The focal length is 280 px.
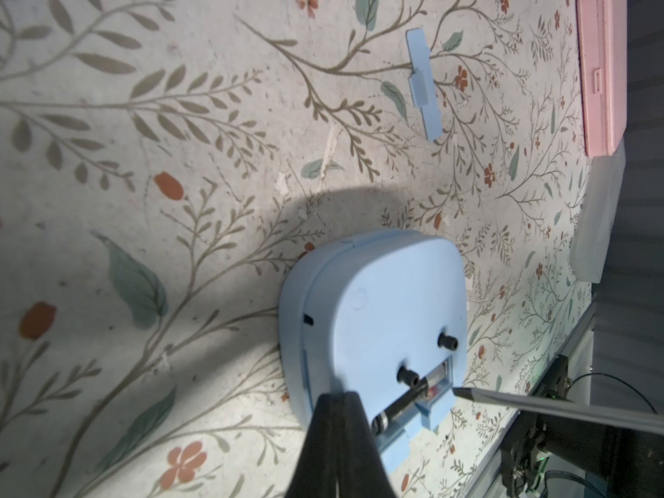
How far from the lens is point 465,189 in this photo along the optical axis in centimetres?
20.4

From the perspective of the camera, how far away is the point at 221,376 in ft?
0.352

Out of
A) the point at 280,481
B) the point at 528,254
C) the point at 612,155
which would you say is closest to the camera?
the point at 280,481

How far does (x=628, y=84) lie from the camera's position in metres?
0.425

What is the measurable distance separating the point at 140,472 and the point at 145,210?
0.268 feet

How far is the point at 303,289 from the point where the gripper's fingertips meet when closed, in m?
0.039

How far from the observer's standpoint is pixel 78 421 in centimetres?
8.3

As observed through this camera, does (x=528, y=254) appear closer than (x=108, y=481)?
No

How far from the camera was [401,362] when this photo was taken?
0.370 feet

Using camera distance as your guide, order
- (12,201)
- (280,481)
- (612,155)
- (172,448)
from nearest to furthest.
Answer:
(12,201) → (172,448) → (280,481) → (612,155)

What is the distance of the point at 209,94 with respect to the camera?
0.318 ft

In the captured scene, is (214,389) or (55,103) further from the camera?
(214,389)

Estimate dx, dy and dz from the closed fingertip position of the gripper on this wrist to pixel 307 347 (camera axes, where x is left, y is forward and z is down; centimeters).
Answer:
(1.0, 0.6, -1.7)

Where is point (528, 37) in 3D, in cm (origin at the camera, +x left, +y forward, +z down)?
(-17.4, 24.7, -17.6)

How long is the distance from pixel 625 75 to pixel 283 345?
20.91 inches

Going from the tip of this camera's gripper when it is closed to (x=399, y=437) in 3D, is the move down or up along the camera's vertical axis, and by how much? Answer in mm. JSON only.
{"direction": "down", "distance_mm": 24}

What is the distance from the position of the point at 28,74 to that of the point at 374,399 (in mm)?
137

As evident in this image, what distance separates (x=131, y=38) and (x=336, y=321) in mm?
101

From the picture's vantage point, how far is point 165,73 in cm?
8.9

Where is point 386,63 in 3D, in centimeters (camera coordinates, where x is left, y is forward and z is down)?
(-2.9, 14.6, -9.1)

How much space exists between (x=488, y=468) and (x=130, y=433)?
0.321 meters

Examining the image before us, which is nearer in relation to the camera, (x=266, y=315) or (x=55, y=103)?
(x=55, y=103)

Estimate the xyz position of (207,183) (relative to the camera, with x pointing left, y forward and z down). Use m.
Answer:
(0.044, 0.099, -0.022)

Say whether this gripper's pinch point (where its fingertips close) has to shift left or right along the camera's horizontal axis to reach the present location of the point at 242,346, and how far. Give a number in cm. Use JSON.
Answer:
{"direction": "left", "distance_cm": 3.6}

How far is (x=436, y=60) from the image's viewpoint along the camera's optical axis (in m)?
0.171

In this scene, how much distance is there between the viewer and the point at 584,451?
0.956ft

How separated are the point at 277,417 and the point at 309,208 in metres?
0.088
